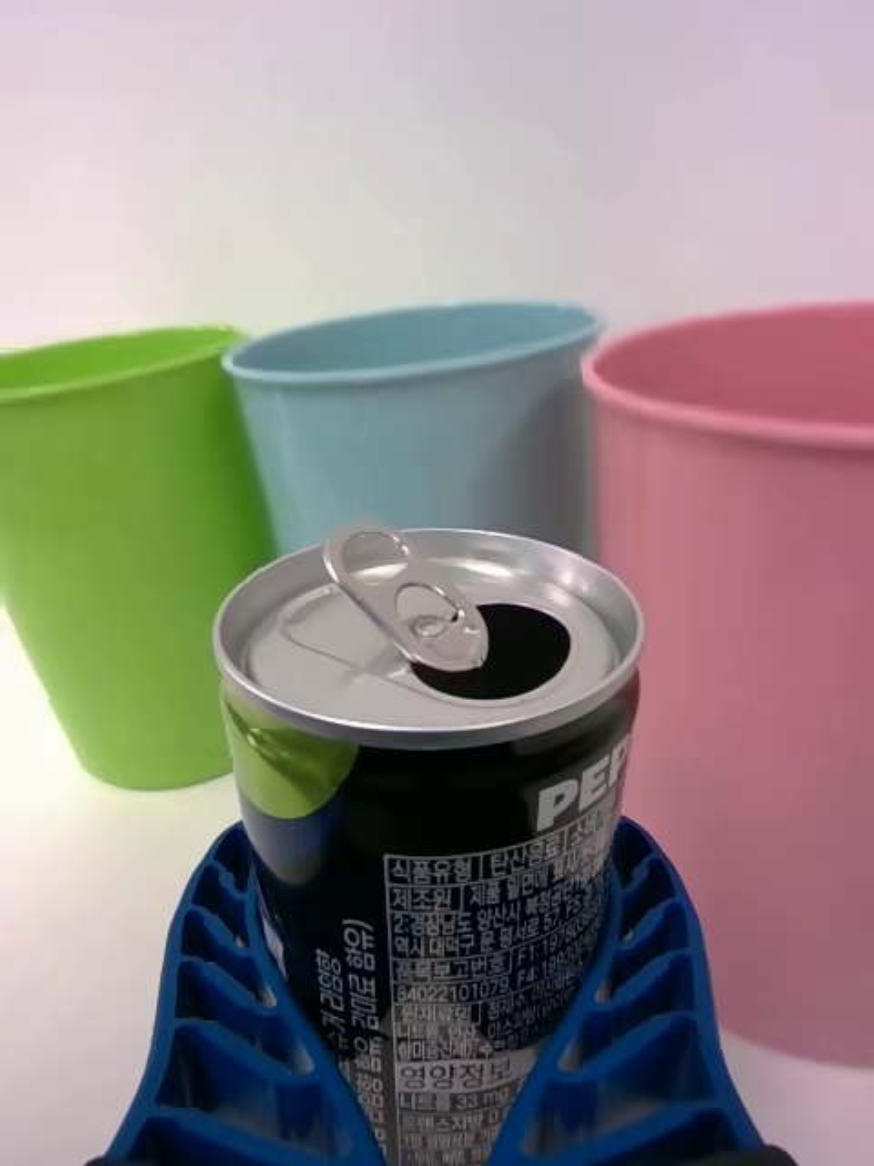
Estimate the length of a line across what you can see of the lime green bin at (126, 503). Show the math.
Real size ≈ 26.8 cm
Edges: (136, 334), (136, 787)
Apparent size = 787 − 334 = 453 px
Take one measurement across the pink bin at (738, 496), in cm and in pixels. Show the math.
Real size ≈ 26.1 cm
Edges: (728, 317), (728, 1026)
Apparent size = 1026 − 317 = 709 px
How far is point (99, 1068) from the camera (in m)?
0.270
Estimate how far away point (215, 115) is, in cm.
41.9
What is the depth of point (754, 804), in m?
0.206
